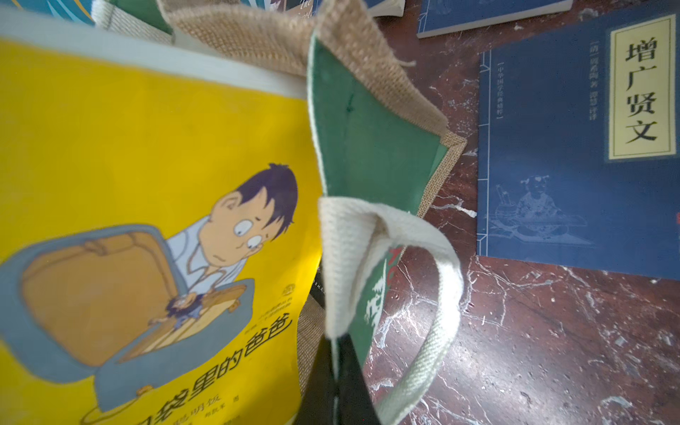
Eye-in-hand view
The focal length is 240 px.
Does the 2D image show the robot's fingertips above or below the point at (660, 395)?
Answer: Above.
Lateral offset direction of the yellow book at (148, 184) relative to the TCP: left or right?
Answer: Left.
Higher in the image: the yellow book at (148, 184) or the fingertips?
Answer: The yellow book at (148, 184).
